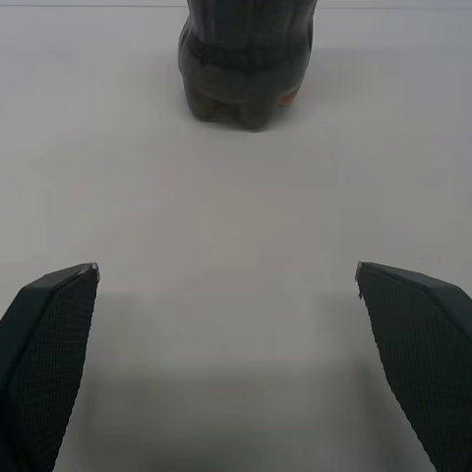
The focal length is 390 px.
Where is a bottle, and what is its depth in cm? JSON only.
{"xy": [244, 48], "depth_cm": 13.0}
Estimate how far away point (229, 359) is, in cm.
10.3
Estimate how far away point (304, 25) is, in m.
0.132
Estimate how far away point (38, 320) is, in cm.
6.8
